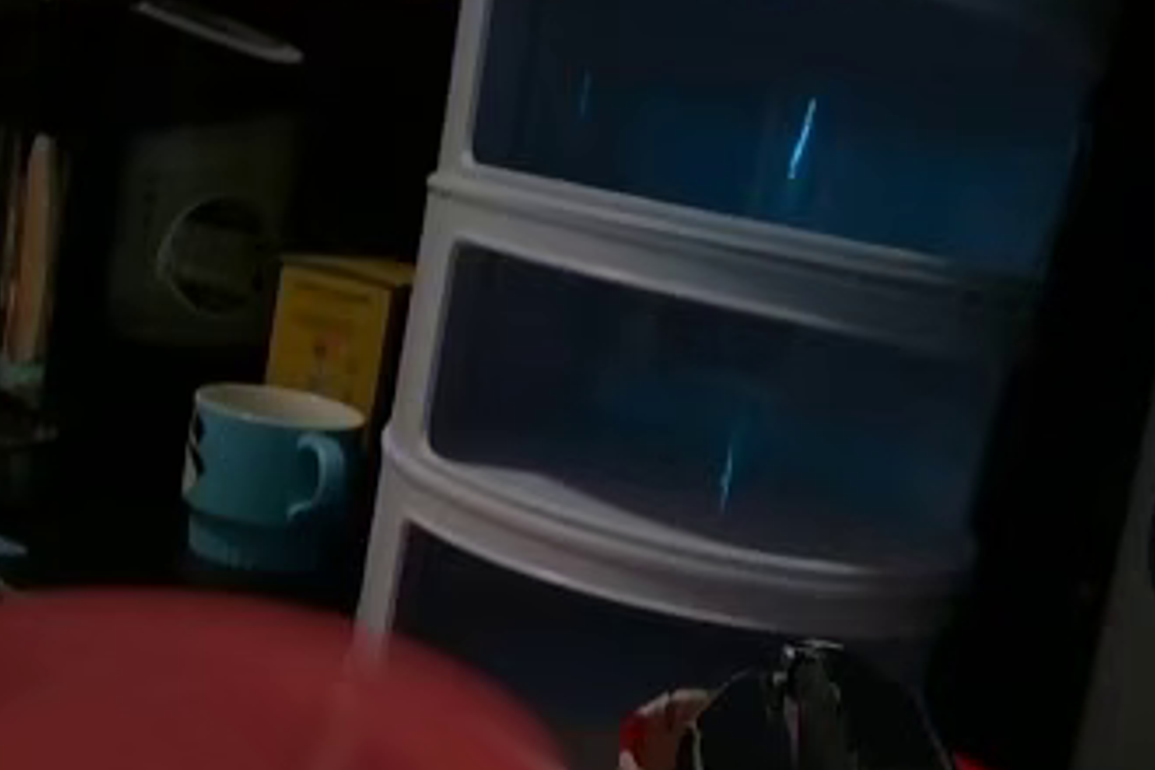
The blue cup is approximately eight centimetres in width.
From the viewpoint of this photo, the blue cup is sixty-seven centimetres away.
